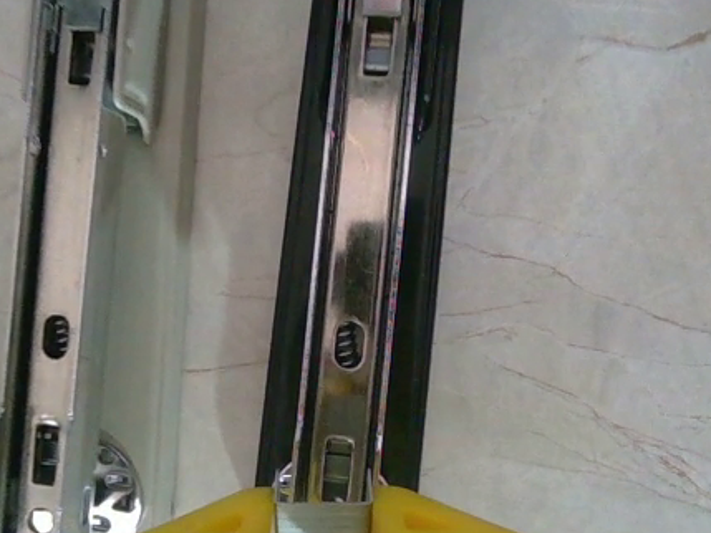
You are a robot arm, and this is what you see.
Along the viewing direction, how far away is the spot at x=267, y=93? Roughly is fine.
~149 mm
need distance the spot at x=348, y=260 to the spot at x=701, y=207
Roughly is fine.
~79 mm
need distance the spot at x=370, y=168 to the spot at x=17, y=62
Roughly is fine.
~96 mm
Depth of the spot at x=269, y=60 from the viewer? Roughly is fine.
~149 mm
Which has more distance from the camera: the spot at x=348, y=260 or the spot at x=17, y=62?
The spot at x=17, y=62
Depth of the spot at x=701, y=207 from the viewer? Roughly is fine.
~143 mm
